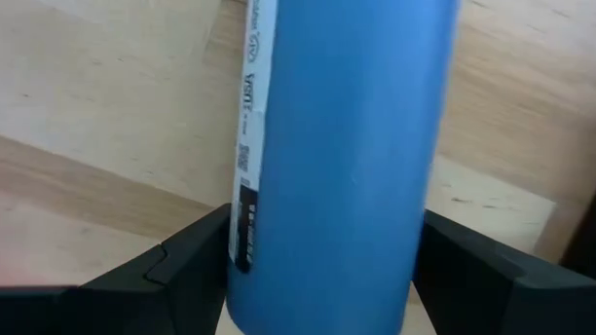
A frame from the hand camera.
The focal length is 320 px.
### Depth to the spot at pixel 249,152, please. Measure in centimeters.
7.7 cm

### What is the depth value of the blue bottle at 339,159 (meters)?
0.067 m

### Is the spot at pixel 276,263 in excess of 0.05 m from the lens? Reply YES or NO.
YES

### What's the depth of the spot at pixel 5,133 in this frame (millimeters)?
107 mm

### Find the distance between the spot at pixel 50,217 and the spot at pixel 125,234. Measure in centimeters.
2.7 cm

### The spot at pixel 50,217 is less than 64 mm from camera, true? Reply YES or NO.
NO

